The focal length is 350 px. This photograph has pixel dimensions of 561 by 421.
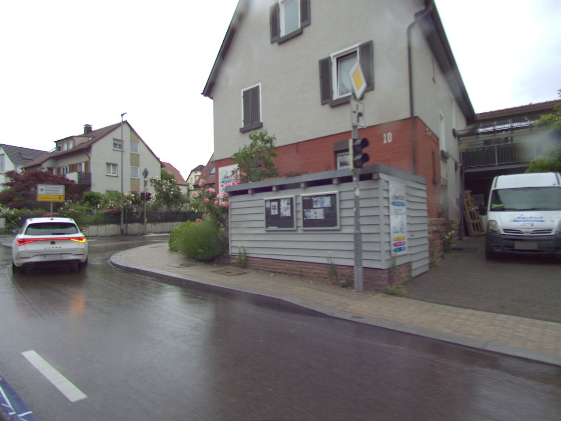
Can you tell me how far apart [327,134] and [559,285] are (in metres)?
6.94

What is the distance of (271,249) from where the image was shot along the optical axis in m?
8.58

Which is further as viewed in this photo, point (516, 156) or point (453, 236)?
point (516, 156)

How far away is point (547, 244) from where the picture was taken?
8824 millimetres

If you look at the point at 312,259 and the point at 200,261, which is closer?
the point at 312,259

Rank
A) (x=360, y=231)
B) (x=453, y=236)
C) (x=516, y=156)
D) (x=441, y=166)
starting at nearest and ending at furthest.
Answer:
(x=360, y=231) < (x=441, y=166) < (x=453, y=236) < (x=516, y=156)

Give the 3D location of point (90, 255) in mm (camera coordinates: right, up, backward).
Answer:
(-4892, -1138, -8931)

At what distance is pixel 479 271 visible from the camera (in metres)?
8.70

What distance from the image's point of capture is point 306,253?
788 cm

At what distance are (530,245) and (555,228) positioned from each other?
664 mm

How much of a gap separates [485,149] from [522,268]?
8.64m

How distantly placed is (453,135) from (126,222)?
68.9 feet

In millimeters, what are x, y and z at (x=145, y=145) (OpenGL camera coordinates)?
(-15239, 7160, -39187)

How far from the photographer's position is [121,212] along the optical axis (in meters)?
23.9

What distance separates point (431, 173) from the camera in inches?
413

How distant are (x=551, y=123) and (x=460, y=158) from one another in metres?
3.53

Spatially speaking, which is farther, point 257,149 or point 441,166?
point 441,166

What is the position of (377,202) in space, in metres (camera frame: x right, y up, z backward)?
(1.87, 0.16, -6.78)

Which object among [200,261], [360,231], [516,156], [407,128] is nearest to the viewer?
[360,231]

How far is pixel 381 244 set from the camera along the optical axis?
671cm

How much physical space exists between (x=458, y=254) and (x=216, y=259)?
7.58 meters

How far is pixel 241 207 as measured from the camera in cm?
932

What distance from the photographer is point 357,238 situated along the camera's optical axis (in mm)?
6959
